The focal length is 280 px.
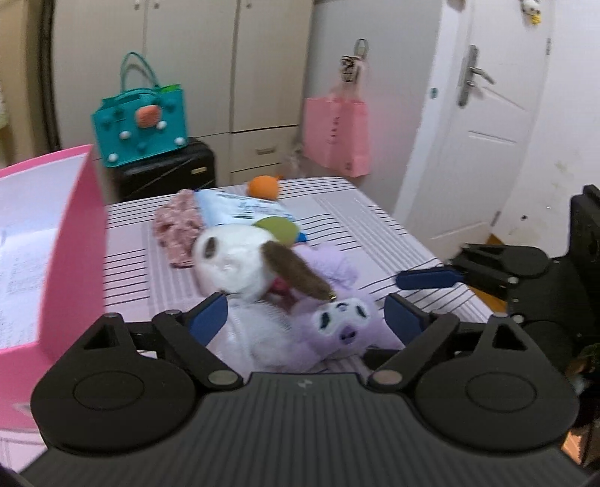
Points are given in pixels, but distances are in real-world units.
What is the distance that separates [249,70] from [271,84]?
125 millimetres

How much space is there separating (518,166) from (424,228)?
2.583ft

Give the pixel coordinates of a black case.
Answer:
(168, 172)

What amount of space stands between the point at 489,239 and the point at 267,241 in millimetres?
1748

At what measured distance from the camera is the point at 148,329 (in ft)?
0.28

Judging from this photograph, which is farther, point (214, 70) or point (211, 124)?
point (211, 124)

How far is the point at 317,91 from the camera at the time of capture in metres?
1.12

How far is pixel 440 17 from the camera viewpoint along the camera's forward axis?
53.9cm

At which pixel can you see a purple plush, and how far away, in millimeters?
(337, 322), 206 millimeters

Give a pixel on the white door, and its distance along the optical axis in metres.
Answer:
(483, 124), 0.864 metres

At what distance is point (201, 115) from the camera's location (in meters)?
0.98

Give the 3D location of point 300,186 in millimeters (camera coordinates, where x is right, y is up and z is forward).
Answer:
(-4, 75, 463)

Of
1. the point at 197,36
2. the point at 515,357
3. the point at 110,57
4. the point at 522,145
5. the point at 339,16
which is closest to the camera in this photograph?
the point at 515,357

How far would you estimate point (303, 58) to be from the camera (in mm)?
1085

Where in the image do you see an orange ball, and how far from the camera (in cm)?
[264, 186], 38.7 cm

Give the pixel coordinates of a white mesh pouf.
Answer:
(254,330)

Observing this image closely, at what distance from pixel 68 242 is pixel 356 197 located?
412mm

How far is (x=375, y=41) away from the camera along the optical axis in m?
0.78

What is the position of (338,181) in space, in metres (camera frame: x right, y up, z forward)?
(0.065, 0.091, 0.503)

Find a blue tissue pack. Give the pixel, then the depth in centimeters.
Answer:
[243, 206], 32.1 centimeters

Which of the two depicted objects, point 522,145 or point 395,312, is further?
point 522,145

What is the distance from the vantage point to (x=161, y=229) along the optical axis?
279 mm

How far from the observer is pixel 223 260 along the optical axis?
0.20 meters
